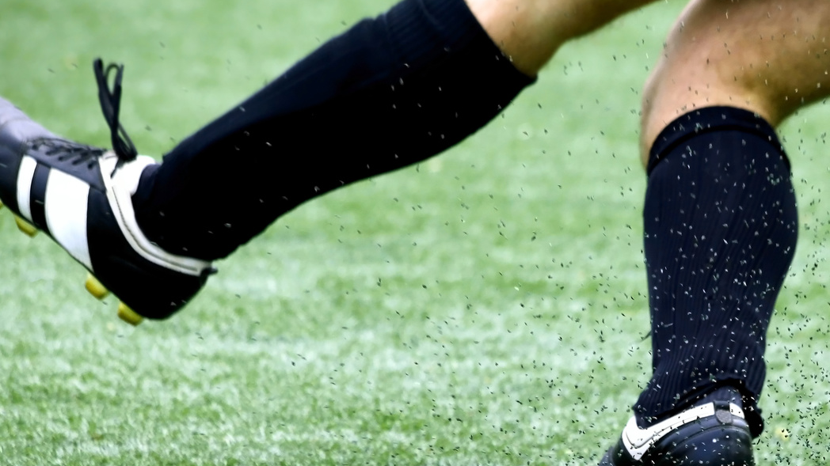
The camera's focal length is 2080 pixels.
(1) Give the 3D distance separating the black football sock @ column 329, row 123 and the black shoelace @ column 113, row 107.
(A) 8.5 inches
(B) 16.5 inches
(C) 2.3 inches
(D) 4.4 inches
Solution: A
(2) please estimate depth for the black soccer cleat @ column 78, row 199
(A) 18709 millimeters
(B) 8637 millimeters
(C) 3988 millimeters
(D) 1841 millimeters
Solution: D
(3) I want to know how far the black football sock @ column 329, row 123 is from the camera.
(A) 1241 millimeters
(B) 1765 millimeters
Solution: B
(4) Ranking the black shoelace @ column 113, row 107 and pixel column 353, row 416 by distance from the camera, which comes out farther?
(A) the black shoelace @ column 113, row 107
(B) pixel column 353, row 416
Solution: B
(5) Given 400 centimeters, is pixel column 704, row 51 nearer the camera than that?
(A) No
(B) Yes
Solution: B
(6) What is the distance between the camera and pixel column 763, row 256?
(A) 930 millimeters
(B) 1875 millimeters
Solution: B
